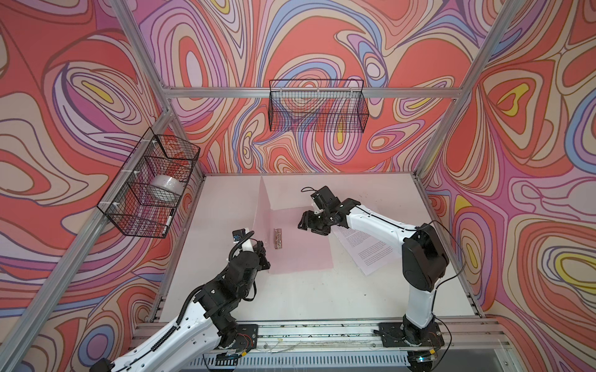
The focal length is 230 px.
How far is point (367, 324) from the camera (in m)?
0.780
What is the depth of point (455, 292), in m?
0.852
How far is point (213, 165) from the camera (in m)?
1.235
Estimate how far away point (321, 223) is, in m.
0.771
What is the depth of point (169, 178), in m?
0.765
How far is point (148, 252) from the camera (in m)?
0.842
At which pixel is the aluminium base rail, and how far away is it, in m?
(350, 343), 0.735 m
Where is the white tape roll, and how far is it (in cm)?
(163, 187), 72.1 cm
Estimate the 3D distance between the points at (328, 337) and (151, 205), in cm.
74.4
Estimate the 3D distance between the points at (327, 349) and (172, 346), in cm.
47.4
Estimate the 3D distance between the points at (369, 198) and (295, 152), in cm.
44.7
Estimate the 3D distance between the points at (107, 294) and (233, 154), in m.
0.755
